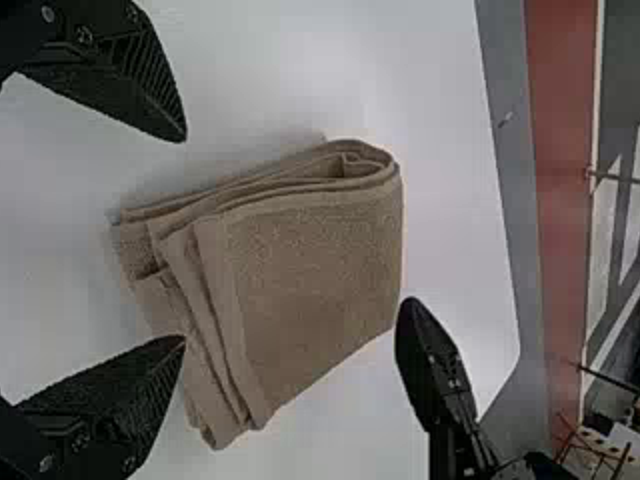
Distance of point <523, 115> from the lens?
218.7 cm
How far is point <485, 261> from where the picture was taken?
58.6 cm
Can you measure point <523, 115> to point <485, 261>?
193.2 cm
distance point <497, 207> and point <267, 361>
38.4 cm
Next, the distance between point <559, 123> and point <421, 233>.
254.9 cm
